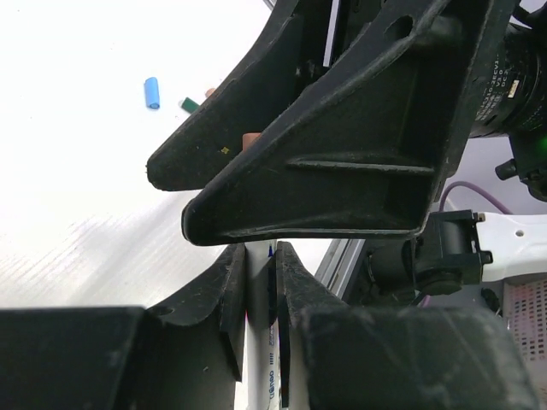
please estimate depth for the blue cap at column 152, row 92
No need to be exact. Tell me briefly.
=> Its depth is about 0.34 m.
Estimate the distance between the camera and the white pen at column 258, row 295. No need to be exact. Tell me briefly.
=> 0.12 m or so.
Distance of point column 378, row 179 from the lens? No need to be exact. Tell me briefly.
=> It's roughly 0.12 m from the lens.
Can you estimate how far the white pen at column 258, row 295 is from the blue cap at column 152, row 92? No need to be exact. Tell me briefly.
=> 0.29 m or so.
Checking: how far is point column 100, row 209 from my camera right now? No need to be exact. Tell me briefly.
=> About 0.28 m from the camera.
